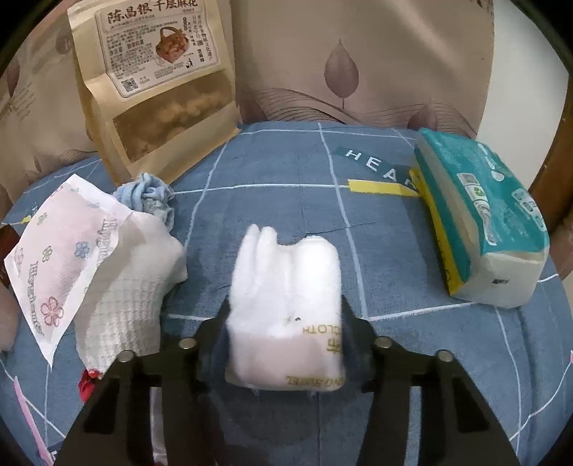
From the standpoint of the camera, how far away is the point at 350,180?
0.198m

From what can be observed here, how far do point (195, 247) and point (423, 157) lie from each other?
0.212 m

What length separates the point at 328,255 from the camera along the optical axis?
111mm

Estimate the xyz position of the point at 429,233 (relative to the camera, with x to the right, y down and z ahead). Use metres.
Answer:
(0.123, -0.009, 0.158)

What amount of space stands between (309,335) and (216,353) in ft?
0.134

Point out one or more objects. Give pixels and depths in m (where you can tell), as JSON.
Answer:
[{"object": "teal tissue pack", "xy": [480, 222]}, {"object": "blue rag", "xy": [150, 197], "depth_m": 0.136}, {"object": "white waffle cloth", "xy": [122, 308], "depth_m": 0.076}, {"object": "flowered pink sachet", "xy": [68, 251]}, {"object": "kraft snack bag", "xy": [158, 86], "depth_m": 0.141}, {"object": "folded white towel", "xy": [287, 294], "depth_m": 0.103}]

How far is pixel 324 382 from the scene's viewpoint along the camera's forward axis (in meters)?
0.080

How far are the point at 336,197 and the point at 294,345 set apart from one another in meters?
0.132

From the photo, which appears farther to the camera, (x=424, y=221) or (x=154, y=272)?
(x=424, y=221)

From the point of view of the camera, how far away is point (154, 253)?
99 millimetres

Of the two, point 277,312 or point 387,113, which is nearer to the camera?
point 277,312

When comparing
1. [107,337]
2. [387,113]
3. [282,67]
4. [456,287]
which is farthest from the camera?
[387,113]

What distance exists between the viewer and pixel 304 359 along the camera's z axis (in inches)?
3.37

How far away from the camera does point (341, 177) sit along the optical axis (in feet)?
0.658

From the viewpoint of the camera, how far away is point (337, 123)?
0.303 m

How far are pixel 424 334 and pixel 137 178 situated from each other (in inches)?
10.21

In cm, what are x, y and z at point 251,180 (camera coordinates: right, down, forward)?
(-3.2, -5.9, 19.8)

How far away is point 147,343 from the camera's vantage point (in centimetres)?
8.4
